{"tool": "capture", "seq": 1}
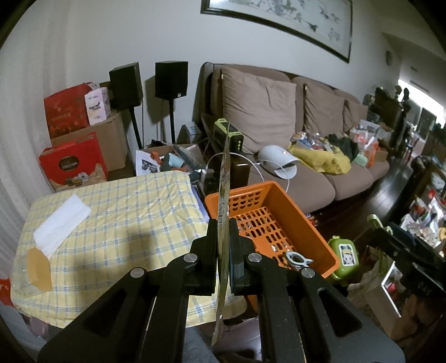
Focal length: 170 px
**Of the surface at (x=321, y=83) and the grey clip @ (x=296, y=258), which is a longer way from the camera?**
The surface at (x=321, y=83) is more distant.

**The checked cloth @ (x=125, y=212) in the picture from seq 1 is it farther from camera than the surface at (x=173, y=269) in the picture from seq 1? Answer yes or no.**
Yes

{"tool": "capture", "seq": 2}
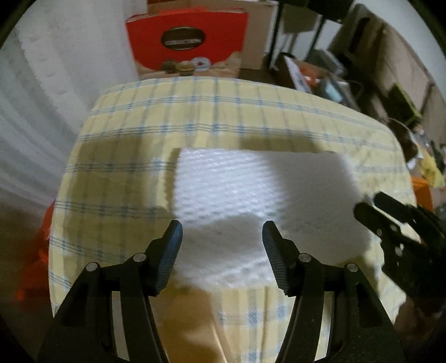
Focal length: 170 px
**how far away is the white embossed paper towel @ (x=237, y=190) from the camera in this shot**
Around 14.1 centimeters.

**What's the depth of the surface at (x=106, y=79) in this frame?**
22.0 centimeters.

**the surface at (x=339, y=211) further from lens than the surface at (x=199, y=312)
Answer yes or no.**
Yes

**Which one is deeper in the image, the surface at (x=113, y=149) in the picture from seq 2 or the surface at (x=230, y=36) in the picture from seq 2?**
The surface at (x=230, y=36) in the picture from seq 2, I'd say.

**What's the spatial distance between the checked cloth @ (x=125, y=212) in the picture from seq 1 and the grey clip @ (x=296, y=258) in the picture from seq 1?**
I'd say 45.1 centimeters.

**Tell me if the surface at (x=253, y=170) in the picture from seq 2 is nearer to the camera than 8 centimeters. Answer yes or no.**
No

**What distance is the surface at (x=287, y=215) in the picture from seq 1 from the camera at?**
Looks like 47.1 centimeters.

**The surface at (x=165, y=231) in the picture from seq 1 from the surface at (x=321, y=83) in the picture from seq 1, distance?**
Just about 168.5 centimeters.

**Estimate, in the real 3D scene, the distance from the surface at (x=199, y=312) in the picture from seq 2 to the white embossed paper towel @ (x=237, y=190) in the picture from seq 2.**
Just about 10.8 centimeters.

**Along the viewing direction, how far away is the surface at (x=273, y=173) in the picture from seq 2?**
The depth is 14.9 centimeters.

